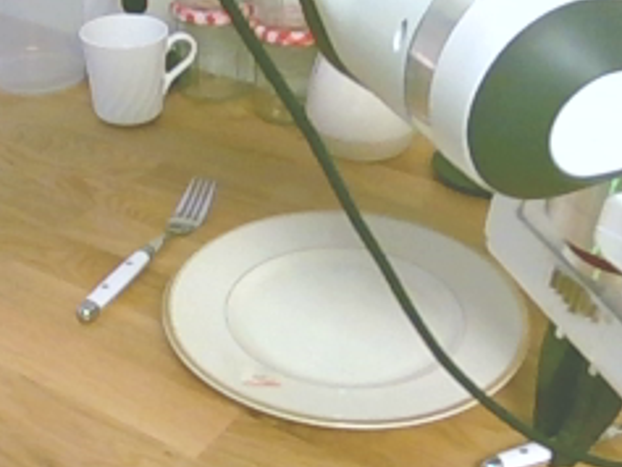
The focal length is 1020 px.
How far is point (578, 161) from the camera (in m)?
0.393
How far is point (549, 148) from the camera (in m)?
0.385
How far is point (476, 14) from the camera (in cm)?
38.5
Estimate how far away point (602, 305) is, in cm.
52.3
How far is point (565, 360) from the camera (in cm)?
57.8
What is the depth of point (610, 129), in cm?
38.8
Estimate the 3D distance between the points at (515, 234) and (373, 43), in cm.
19.4
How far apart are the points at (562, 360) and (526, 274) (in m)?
0.053
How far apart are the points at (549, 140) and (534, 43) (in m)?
0.037
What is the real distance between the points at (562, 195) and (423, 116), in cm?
6.4
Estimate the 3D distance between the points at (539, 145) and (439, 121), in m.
0.042
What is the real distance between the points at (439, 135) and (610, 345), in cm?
17.7
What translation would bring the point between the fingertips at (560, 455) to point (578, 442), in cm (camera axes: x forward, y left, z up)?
-3.5, 0.1, 1.1
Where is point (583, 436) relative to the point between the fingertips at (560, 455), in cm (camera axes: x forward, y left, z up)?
-3.8, -0.1, 1.4
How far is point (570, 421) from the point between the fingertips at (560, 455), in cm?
4.5
